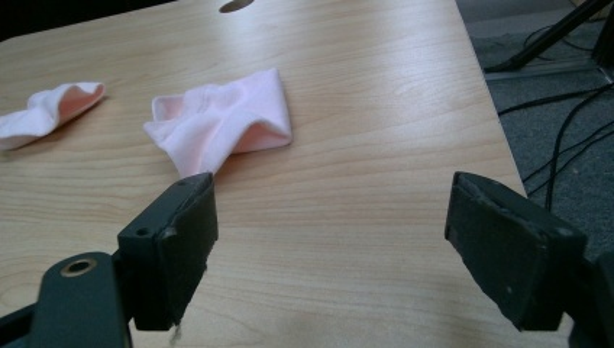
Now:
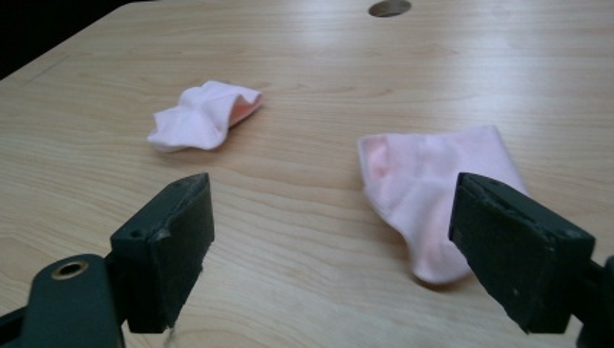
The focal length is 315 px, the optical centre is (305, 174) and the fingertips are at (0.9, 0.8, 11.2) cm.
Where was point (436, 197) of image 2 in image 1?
[211, 125]
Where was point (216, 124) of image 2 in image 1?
[50, 114]
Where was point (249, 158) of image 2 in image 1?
[86, 138]
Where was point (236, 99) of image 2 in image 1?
[69, 89]
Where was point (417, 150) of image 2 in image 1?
[204, 94]
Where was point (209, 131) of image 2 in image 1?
[45, 121]
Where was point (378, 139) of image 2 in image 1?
[179, 95]
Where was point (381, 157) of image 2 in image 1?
[176, 105]
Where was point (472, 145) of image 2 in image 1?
[254, 84]
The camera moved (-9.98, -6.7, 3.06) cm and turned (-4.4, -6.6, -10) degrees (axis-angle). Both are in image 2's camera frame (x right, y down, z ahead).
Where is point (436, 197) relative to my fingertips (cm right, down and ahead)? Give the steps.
Match in image 1: (211, 125)
Lens distortion: small
With the camera's turn undone = (211, 125) rotated by (4.4, 6.6, 10) degrees = (260, 89)
Parallax in x = 260 - 436 = -176 px
Pixels from centre = 260 - 305 = -45 px
Depth = (focal length × move right - pixels from centre × move ahead) / parallax = (315 × (-9.98) - (-45) × 3.06) / (-176) = (-3143.7 - (-137.7)) / (-176) = -3006 / (-176) = 17.1 cm
Right of the camera = (x - centre x) × depth / focal length = (436 - 305) × 17.1 / 315 = 7.1 cm
Down from the camera = (y - centre y) × depth / focal length = (197 - 174) × 17.1 / 315 = 1.2 cm
From the fingertips = (right, down, depth) - fingertips = (7.1, 1.2, 17.1) - (0.9, 0.8, 11.2) = (6.2, 0.4, 5.9) cm
Would closing now pinch that exact spot? no
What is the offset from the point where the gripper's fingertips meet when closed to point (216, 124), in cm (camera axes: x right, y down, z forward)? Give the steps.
Match in image 1: (50, 114)
Lens distortion: small
With the camera's turn undone = (50, 114) rotated by (4.4, 6.6, 10) degrees = (115, 56)
Parallax in x = 115 - 216 = -101 px
Pixels from centre = 115 - 305 = -190 px
Depth = (focal length × move right - pixels from centre × move ahead) / parallax = (315 × (-9.98) - (-190) × 3.06) / (-101) = (-3143.7 - (-581.4)) / (-101) = -2562.3 / (-101) = 25.4 cm
Right of the camera = (x - centre x) × depth / focal length = (216 - 305) × 25.4 / 315 = -7.2 cm
Down from the camera = (y - centre y) × depth / focal length = (124 - 174) × 25.4 / 315 = -4.0 cm
From the fingertips = (right, down, depth) - fingertips = (-7.2, -4.0, 25.4) - (0.9, 0.8, 11.2) = (-8.1, -4.8, 14.2) cm
Would closing now pinch that exact spot? no
